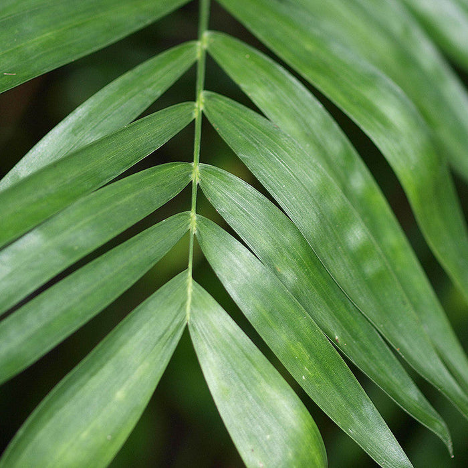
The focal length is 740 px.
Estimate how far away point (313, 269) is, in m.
0.26
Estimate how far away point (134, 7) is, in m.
0.33
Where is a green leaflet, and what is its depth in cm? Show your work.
Location: (314, 289)
Edge pixels: (204, 165), (450, 452)
Size in pixels = √((450 - 204)² + (452 - 165)²) = 378 px
Physical size ≈ 13.5 cm
Distance from the camera = focal length · physical size / size in pixels = 740 · 13.5 / 378 = 26.4 cm
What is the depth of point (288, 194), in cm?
27.0
